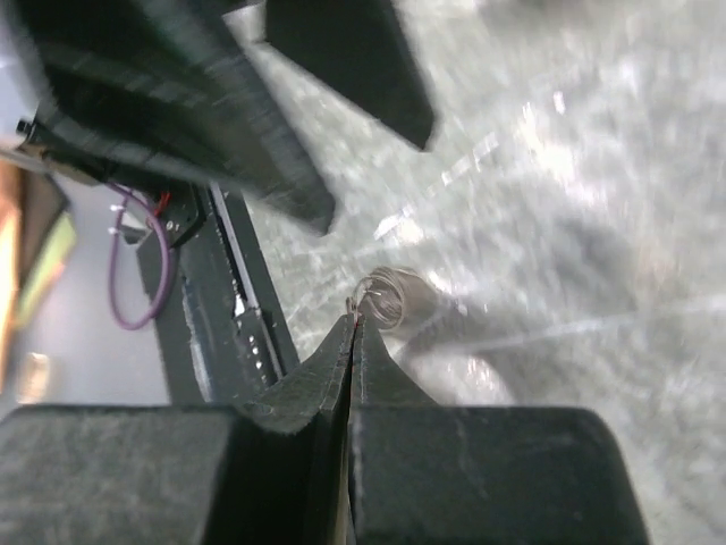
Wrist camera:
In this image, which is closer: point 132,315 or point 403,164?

Point 403,164.

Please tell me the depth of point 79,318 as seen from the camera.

~561 millimeters.

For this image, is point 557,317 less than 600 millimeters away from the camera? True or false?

True.

